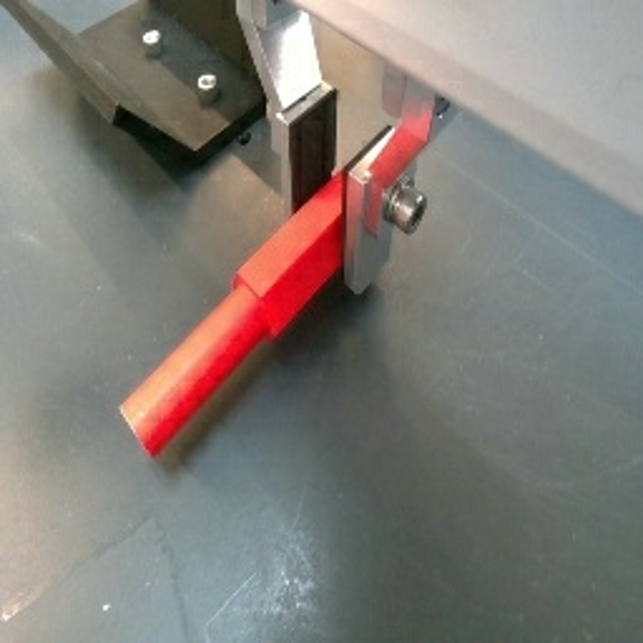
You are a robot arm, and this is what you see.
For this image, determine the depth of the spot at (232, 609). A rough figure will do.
Its depth is about 107 millimeters.
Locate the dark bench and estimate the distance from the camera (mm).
(478, 428), 128 millimeters
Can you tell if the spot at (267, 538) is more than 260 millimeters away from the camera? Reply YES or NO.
NO
